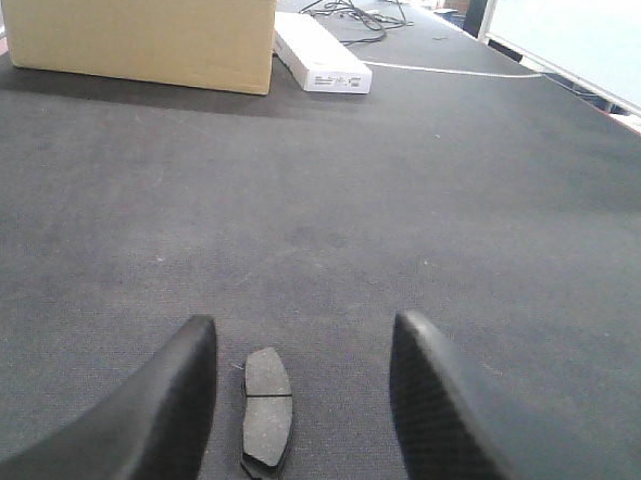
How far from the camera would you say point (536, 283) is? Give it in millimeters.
~581 millimeters
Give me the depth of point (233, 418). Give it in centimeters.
~38.2 centimeters
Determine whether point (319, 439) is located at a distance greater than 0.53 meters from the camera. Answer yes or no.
No
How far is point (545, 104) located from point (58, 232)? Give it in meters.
~1.057 meters
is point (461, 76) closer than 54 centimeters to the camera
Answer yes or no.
No
